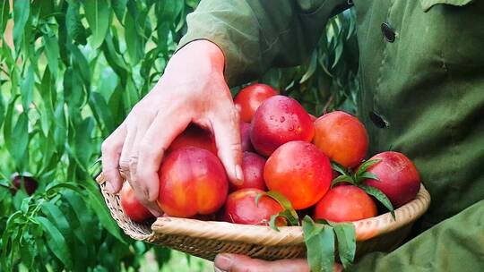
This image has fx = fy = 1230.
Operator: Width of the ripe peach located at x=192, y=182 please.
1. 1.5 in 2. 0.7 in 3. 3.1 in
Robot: 3
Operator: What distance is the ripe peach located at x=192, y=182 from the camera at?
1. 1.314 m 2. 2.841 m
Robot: 1
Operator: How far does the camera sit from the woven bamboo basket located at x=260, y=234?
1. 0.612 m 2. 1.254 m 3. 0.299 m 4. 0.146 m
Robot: 2
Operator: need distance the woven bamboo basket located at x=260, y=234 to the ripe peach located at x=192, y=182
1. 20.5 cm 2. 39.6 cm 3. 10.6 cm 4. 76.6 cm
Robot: 3
